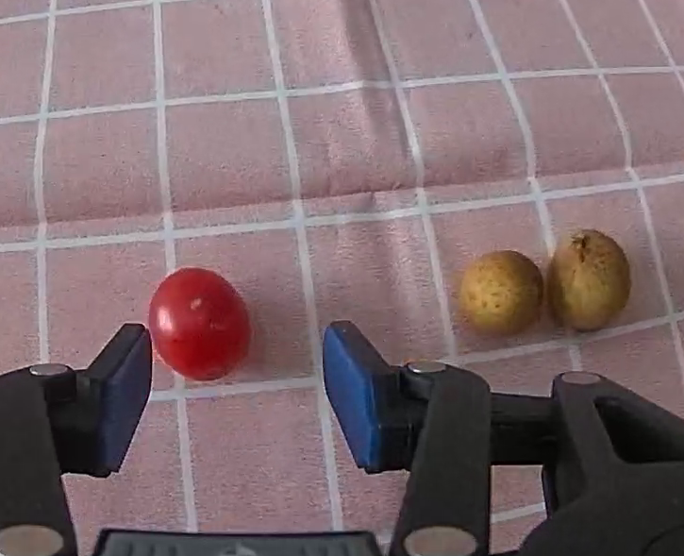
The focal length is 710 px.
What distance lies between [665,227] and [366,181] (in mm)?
105

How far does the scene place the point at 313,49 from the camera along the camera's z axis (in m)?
0.227

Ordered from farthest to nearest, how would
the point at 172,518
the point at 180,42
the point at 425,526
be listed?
the point at 180,42 → the point at 172,518 → the point at 425,526

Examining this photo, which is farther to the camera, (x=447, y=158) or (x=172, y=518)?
(x=447, y=158)

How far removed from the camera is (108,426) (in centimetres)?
10.2

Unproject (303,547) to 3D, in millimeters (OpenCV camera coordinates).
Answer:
(-3, 26, 65)

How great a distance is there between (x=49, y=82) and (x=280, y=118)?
3.12 inches

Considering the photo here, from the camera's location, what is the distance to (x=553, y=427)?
0.320 feet

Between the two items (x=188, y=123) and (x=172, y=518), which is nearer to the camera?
(x=172, y=518)

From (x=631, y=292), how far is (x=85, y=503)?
174mm

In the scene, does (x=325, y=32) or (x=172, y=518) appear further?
(x=325, y=32)

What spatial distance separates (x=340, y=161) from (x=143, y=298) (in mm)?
71

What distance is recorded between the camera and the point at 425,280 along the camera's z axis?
208 mm

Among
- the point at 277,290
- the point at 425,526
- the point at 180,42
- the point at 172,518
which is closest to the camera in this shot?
the point at 425,526

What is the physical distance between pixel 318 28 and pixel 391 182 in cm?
6.2

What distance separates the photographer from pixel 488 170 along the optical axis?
220 mm

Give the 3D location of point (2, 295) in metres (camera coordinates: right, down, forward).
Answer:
(-0.099, 0.007, 0.191)

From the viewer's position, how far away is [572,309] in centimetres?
19.3

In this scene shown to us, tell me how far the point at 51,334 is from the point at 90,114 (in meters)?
0.072

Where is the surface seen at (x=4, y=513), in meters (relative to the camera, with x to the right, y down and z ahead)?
(-0.034, 0.026, 0.065)

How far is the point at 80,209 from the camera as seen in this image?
0.201 metres

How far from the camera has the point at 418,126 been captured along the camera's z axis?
219 millimetres

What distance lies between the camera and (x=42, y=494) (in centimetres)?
7.0
